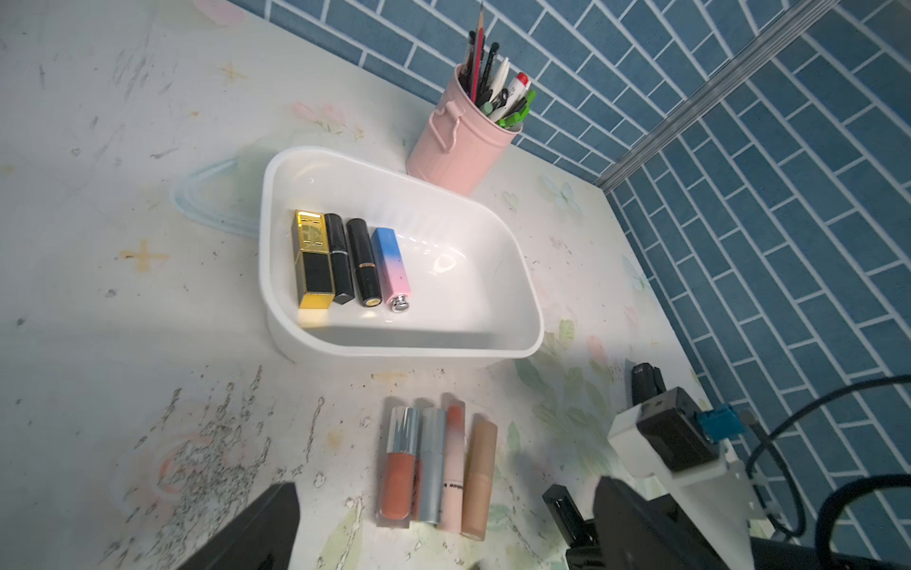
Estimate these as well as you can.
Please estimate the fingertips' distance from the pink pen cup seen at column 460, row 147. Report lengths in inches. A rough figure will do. 13
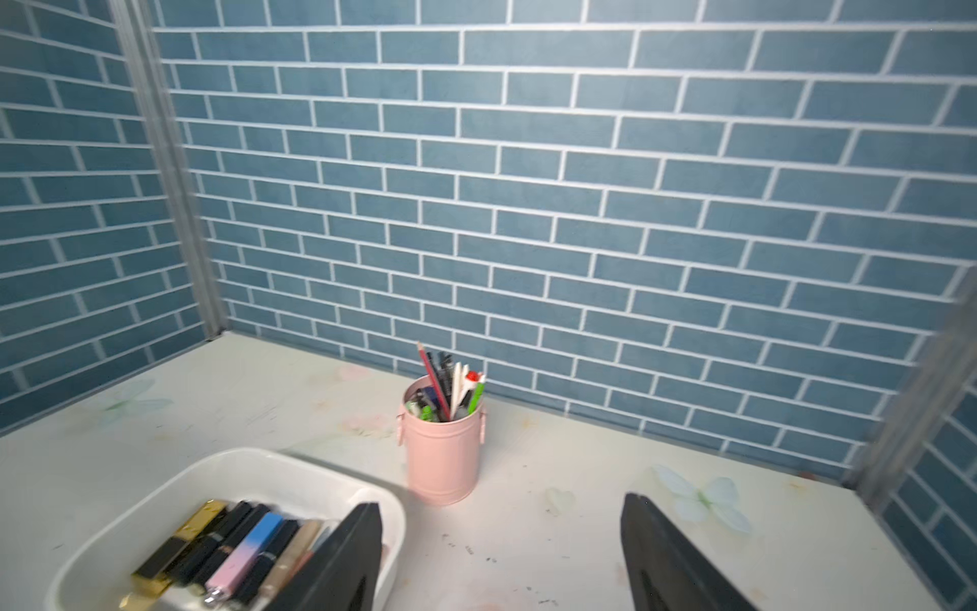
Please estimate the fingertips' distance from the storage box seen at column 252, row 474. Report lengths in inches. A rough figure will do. 17
